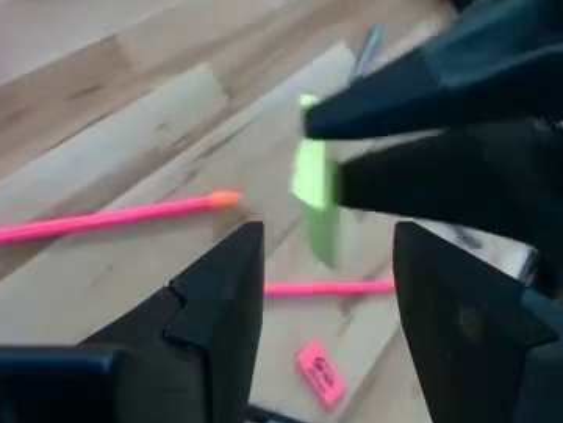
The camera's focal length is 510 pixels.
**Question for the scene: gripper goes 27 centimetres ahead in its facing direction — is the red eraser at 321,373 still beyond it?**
Nope.

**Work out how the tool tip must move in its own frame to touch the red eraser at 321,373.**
Right 1.1 centimetres / down 21.4 centimetres / forward 19.3 centimetres.

